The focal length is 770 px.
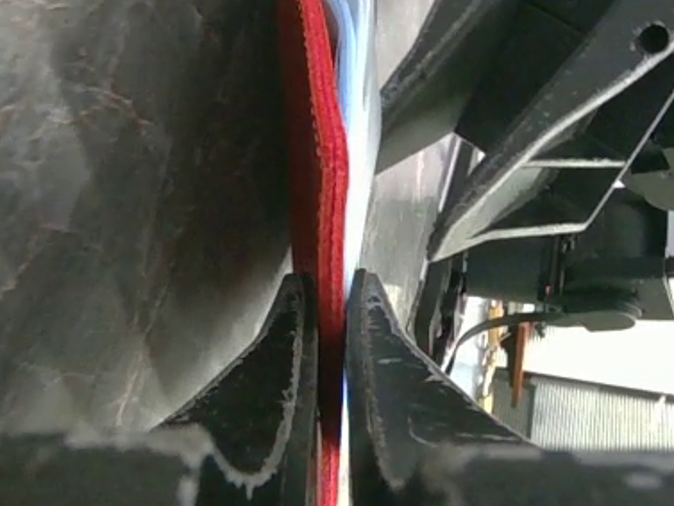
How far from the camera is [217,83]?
16.2 cm

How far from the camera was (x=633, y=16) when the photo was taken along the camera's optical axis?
0.196m

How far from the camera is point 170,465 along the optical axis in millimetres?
34

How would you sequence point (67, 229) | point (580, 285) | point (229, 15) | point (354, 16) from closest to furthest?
point (67, 229)
point (354, 16)
point (229, 15)
point (580, 285)

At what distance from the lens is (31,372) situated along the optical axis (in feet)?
0.382

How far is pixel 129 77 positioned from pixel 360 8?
0.153ft

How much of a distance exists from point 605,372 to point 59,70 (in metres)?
5.047

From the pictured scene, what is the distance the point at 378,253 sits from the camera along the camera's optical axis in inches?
13.16

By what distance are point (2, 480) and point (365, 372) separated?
63 millimetres

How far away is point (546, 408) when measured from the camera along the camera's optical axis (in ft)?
15.438

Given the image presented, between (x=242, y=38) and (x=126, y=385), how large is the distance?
0.079m

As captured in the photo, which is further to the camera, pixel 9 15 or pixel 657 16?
pixel 657 16

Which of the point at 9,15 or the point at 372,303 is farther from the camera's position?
the point at 372,303

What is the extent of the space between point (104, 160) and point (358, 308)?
0.048m

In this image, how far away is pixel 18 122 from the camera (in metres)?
0.105

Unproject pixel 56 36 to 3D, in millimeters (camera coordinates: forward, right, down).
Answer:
(109, -41, -31)

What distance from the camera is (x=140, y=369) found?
14.8 cm

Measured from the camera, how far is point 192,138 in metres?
0.154

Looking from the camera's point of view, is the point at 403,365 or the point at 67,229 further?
the point at 67,229

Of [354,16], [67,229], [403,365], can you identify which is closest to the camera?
[403,365]

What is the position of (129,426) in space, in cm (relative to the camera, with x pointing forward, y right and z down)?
(14.7, -3.9, 3.2)

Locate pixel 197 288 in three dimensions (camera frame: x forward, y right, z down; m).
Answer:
(0.167, -0.030, 0.007)

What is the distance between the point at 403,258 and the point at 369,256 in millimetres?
77
